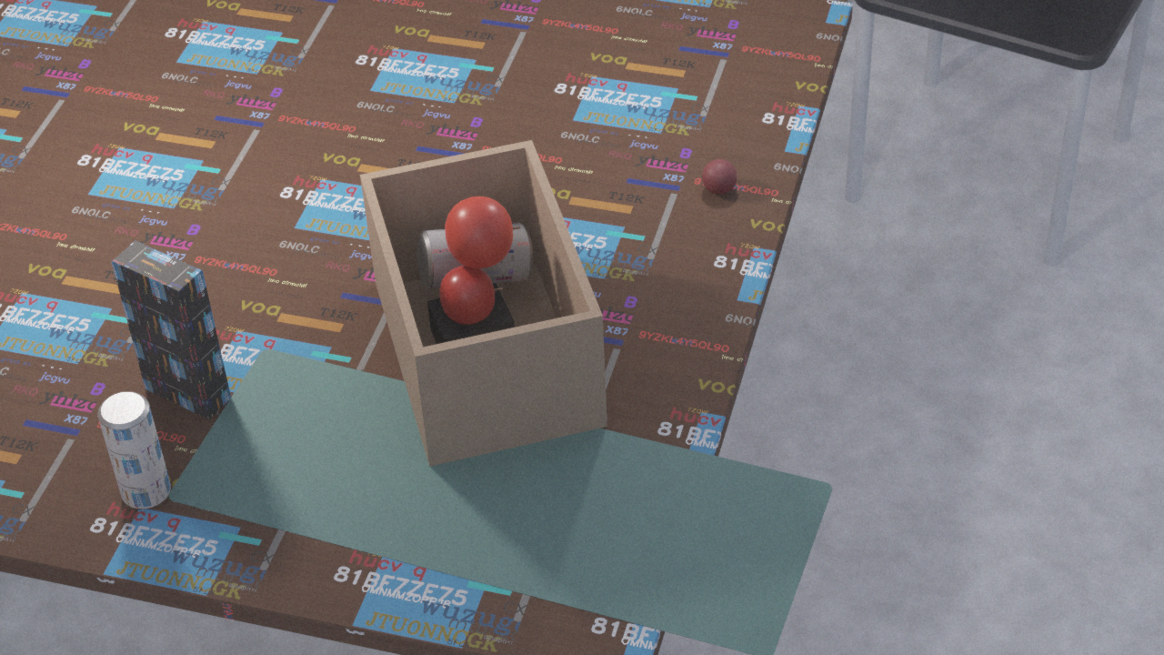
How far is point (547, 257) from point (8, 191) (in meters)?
0.72

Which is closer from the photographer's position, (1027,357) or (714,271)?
(714,271)

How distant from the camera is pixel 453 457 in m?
2.25

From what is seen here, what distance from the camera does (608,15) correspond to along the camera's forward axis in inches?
110.91

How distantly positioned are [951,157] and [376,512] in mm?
1970

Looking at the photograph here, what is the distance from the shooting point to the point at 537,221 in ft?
7.81

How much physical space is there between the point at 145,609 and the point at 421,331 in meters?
1.03

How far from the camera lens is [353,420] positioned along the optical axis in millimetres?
2298

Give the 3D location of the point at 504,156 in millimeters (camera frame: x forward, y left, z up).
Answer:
(2358, 88, 194)

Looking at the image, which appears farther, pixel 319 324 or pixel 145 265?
pixel 319 324

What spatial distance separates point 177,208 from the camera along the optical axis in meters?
2.56

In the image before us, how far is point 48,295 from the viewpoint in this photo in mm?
2462

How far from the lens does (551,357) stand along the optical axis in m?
2.18

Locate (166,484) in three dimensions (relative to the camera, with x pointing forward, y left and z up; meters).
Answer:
(2.216, 0.443, -0.168)

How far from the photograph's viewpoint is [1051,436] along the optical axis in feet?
11.06

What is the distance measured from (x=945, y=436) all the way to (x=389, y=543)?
1.45 m

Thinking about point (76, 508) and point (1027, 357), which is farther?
point (1027, 357)

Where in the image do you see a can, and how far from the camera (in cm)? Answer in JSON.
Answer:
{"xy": [135, 449], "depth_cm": 214.8}
